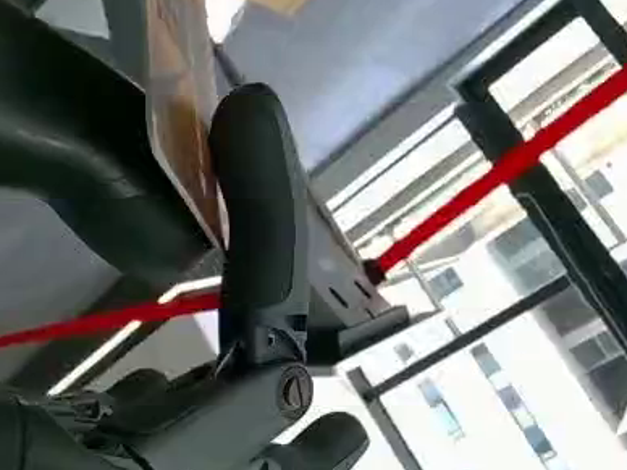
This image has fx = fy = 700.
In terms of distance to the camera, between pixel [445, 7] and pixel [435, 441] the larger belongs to pixel [435, 441].
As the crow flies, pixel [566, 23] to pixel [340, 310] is two hundred fifty-three centimetres.
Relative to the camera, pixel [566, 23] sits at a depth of three hundred twenty-seven centimetres.
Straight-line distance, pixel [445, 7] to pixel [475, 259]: one hundred thirty-seven centimetres.
